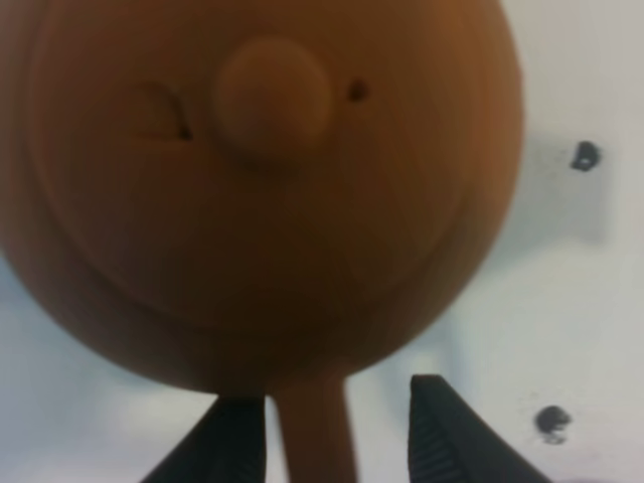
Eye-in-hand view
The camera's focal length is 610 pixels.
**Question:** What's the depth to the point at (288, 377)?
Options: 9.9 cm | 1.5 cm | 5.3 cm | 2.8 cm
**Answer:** 9.9 cm

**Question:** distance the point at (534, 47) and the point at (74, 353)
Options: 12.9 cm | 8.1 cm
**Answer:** 12.9 cm

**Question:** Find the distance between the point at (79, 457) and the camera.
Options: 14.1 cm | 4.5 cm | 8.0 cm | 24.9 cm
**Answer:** 14.1 cm

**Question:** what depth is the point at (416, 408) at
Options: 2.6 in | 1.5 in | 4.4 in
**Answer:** 4.4 in

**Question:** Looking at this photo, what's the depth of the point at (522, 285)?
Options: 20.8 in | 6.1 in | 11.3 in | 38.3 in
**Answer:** 6.1 in

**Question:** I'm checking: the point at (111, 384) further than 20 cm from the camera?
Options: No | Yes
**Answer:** No

